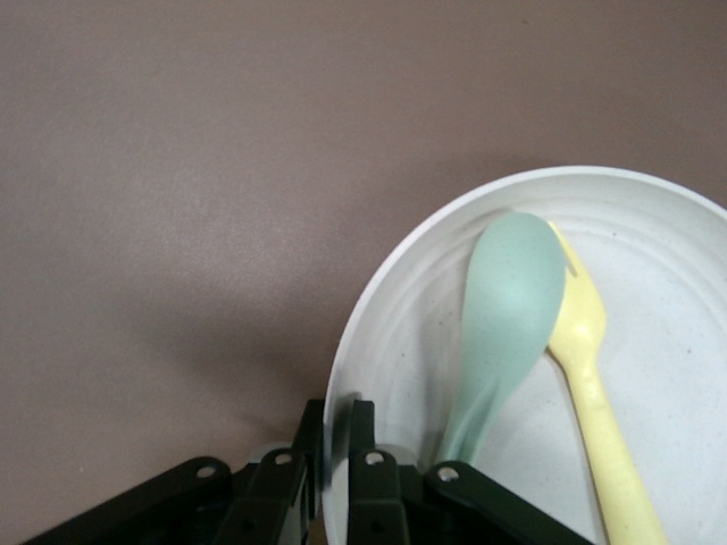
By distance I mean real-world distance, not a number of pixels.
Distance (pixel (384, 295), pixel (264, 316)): 0.048 m
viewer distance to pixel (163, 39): 0.174 m
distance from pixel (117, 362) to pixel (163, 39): 0.128 m
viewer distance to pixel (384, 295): 0.160 m
